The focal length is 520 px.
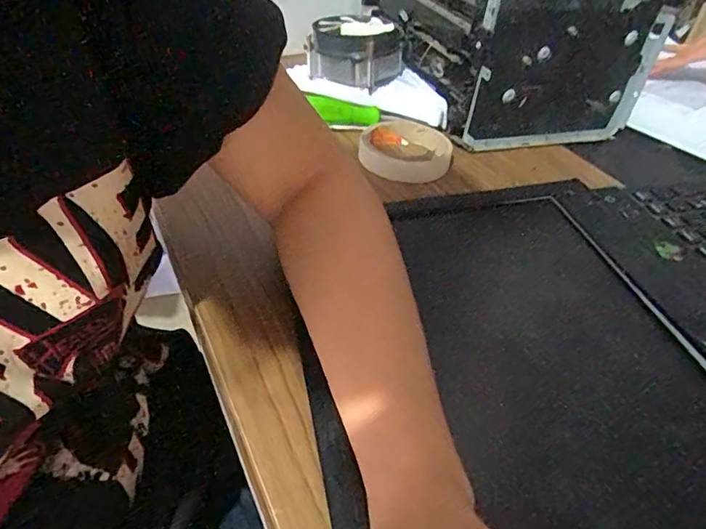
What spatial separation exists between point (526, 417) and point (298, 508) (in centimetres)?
17.6

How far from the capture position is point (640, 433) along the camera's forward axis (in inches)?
11.85

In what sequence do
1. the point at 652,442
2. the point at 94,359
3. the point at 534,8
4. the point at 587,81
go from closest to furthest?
the point at 94,359 → the point at 652,442 → the point at 534,8 → the point at 587,81

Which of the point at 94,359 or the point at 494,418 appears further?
the point at 494,418

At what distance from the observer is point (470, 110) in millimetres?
517

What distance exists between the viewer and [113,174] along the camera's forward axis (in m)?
0.241

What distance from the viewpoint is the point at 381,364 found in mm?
235

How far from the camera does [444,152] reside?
50.7cm

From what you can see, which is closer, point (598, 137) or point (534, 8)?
point (534, 8)

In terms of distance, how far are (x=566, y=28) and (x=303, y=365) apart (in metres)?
0.416

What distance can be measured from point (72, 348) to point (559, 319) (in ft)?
0.983

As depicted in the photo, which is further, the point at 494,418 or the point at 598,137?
the point at 598,137

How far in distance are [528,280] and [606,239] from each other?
6.5 cm

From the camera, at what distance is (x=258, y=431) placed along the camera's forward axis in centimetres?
26.7

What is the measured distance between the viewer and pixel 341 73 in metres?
0.577

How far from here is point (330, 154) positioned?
31.5 cm

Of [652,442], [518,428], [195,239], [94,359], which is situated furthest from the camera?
[195,239]

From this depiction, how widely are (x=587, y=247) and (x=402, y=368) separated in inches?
8.53

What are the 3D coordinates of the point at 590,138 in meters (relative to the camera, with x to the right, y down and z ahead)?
(0.280, -0.149, 0.612)

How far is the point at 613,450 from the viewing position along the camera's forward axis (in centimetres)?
30.8

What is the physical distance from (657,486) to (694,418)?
0.143 feet

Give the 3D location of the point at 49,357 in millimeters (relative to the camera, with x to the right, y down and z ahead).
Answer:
(-139, 42, 237)

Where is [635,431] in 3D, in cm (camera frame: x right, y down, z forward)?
(16.5, 9.8, 30.3)
